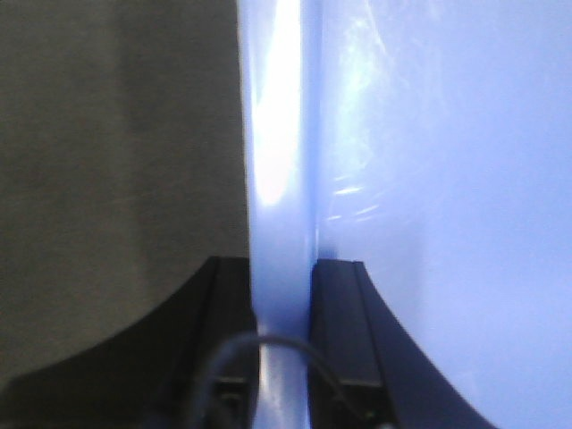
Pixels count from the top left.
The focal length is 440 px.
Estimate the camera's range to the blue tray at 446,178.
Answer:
Approximately 148 millimetres
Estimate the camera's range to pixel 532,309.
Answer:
Approximately 161 millimetres
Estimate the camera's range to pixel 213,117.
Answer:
Approximately 316 millimetres
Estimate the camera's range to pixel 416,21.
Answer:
Approximately 145 millimetres
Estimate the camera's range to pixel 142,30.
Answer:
Approximately 307 millimetres
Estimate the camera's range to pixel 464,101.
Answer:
Approximately 144 millimetres
